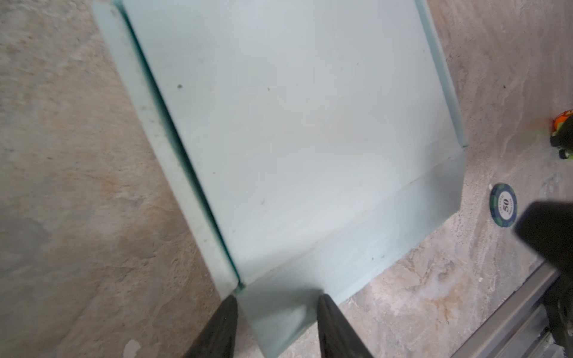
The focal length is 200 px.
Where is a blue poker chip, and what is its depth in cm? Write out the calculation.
Pixel: (502, 197)
Edges: (503, 183), (503, 226)
Apparent size = 226 - 183 = 43 px
Actual size ≈ 4.0 cm
Depth = focal length × actual size / apparent size = 200 × 4.0 / 43 = 18.6 cm
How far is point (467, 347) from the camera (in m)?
0.17
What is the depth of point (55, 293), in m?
0.09
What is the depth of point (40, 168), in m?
0.09
